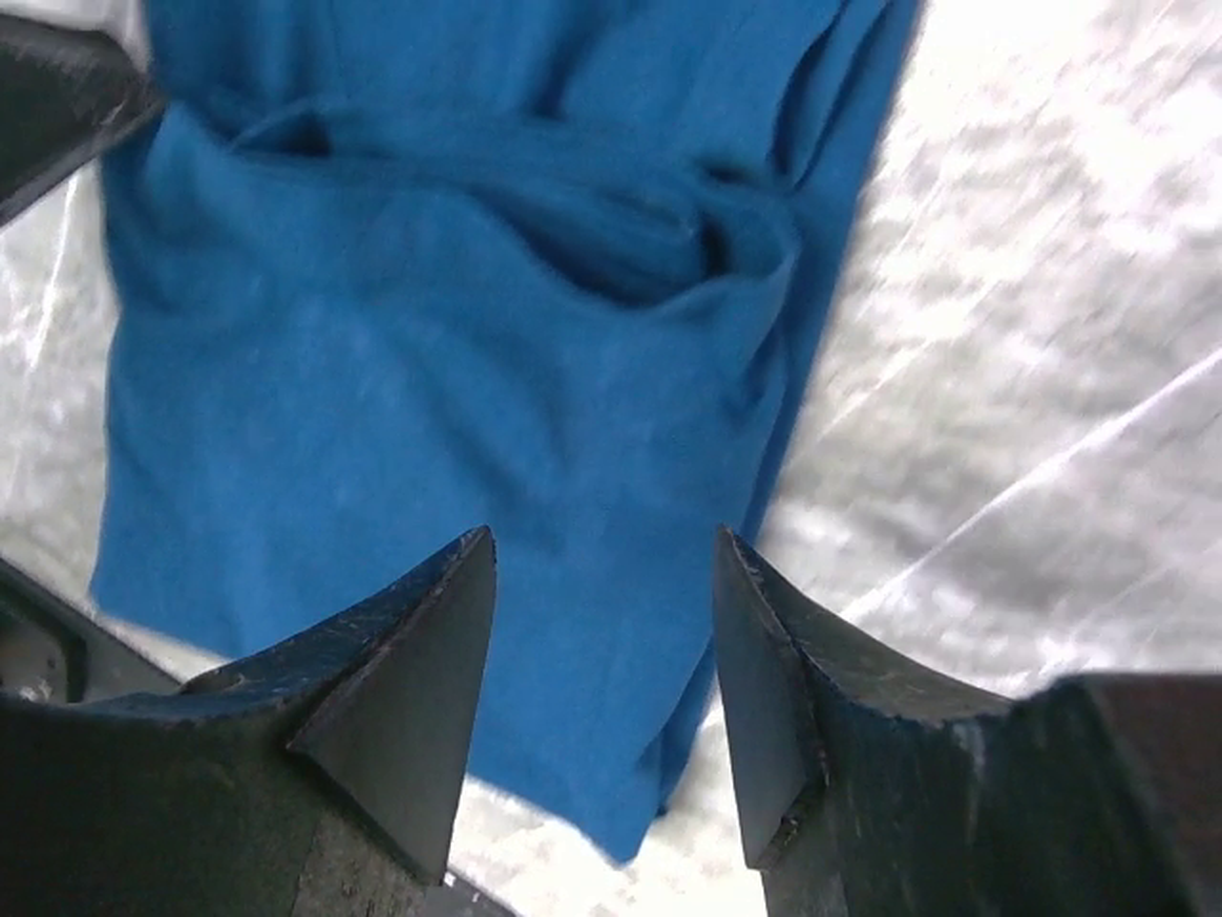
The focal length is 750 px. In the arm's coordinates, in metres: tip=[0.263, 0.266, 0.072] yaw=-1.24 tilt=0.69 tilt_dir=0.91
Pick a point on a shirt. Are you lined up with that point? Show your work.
Shirt: pixel (440, 383)
Going straight down, the gripper lands at: (689, 469)
Offset right in the picture ≈ -0.067 m
Offset up in the picture ≈ 0.020 m
Picture right, in the arm's axes = (cos(yaw), sin(yaw)) = (cos(-1.24), sin(-1.24)) = (0.325, -0.946)
Picture up, in the arm's axes = (-sin(yaw), cos(yaw)) = (0.946, 0.325)
Move = offset right · picture right + offset up · picture up = -0.067 · (0.325, -0.946) + 0.020 · (0.946, 0.325) = (-0.003, 0.070) m
Target = tip + move = (0.263, 0.266) + (-0.003, 0.070) = (0.260, 0.336) m
Distance to move = √((-0.003)² + 0.070²) = 0.070 m
Lined up (within 0.02 m)? 0.070 ≥ 0.02, so no
